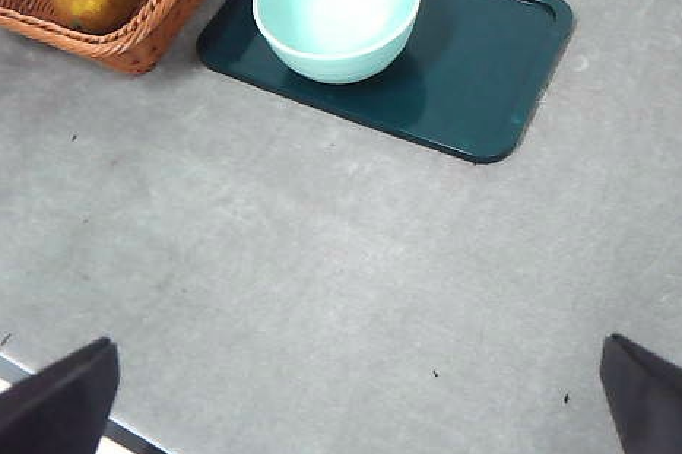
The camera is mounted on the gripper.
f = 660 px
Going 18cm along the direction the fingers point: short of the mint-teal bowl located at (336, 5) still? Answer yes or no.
Yes.
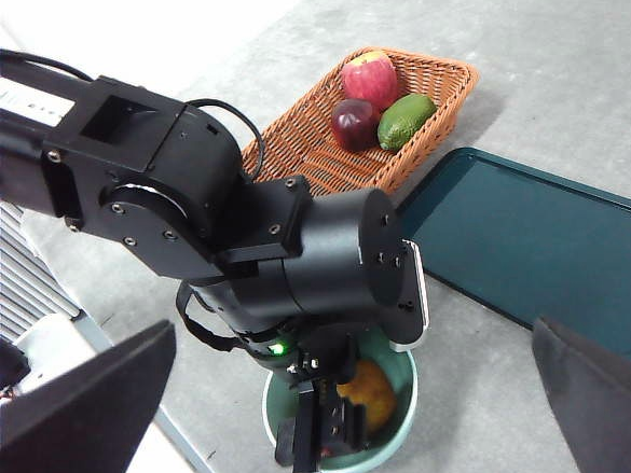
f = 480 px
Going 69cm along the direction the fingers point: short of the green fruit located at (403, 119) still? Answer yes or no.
No.
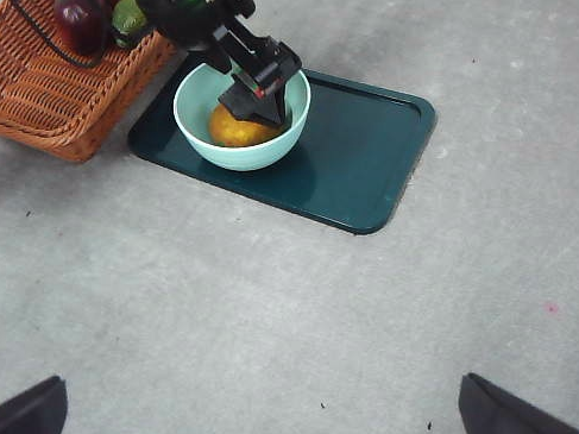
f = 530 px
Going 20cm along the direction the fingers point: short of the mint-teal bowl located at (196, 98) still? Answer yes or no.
Yes.
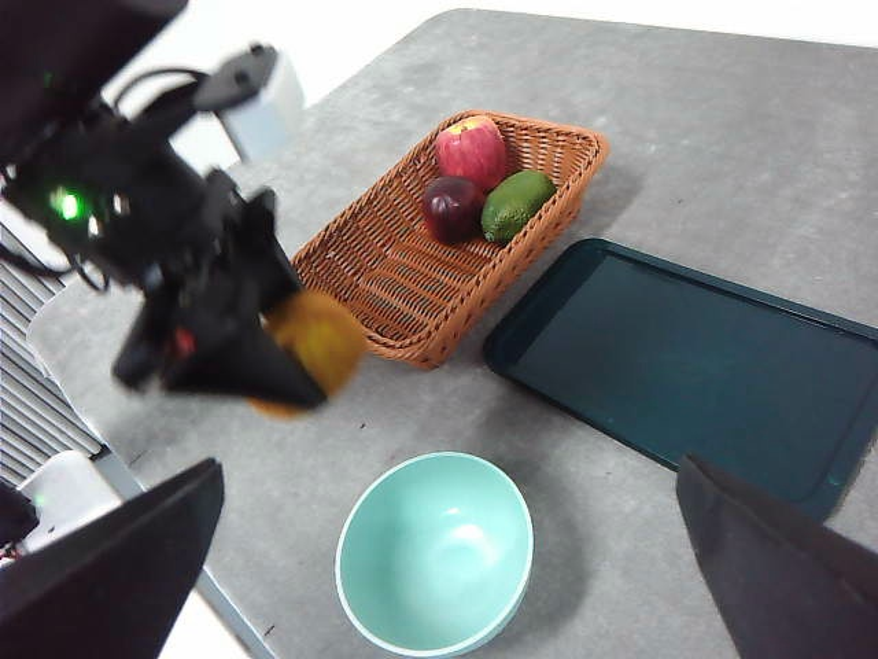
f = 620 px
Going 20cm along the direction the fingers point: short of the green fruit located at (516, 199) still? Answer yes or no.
Yes.
